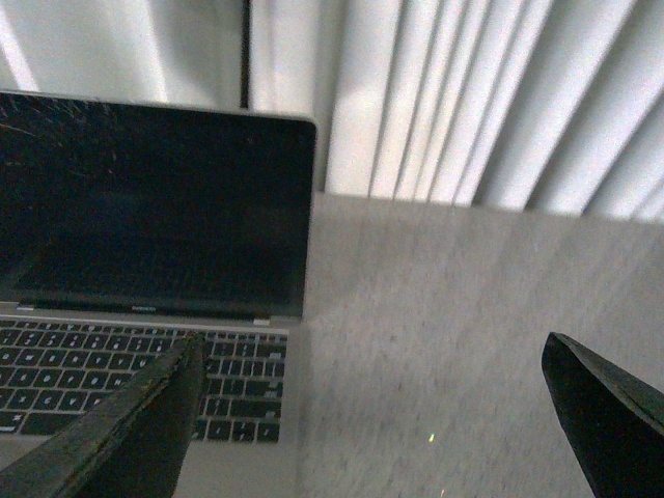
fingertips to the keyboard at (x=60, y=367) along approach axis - 17.7 centimetres
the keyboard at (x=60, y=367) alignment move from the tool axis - left: 24.1 centimetres / down: 18.9 centimetres
